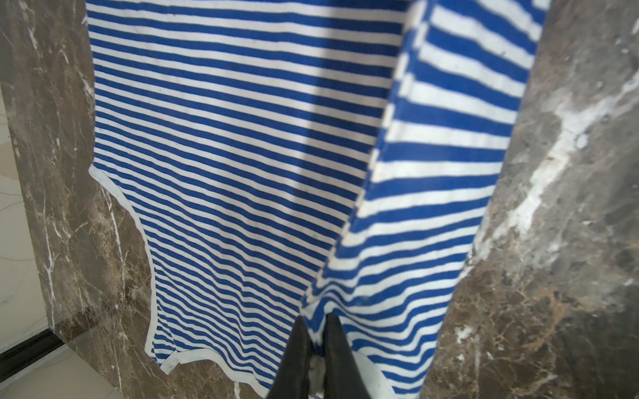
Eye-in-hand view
If I'm looking through this camera, how far away is the surface at 158,119?
18.4 cm
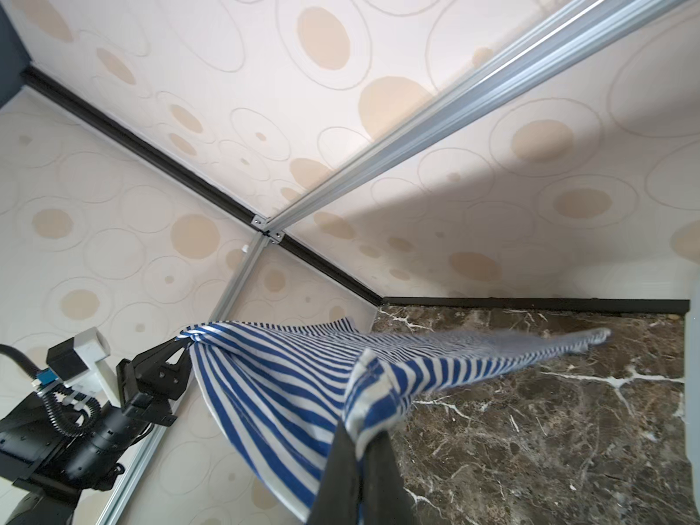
If I'm looking through this camera, how far away is the surface at 166,304?
69.8 cm
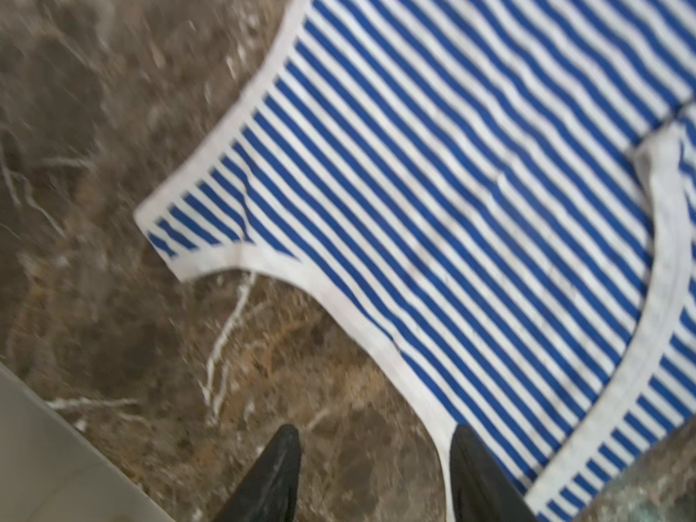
If I'm looking through this camera, how far away is the surface at 430,348?
15.7 cm
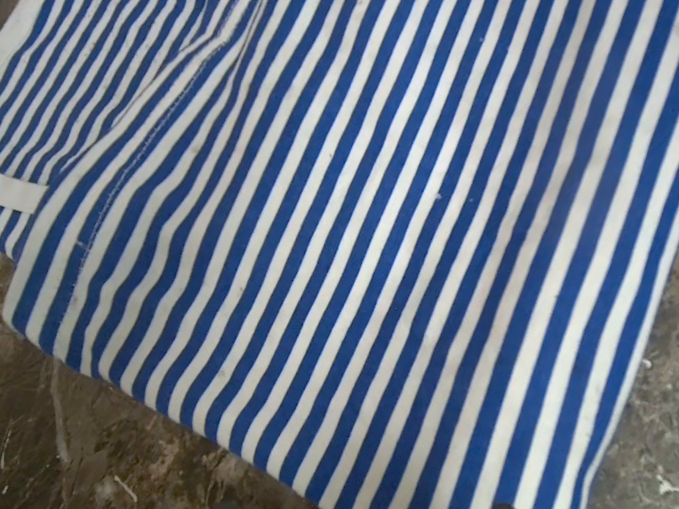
If I'm looking through this camera, how far away is the surface at 257,473?
16.3 cm
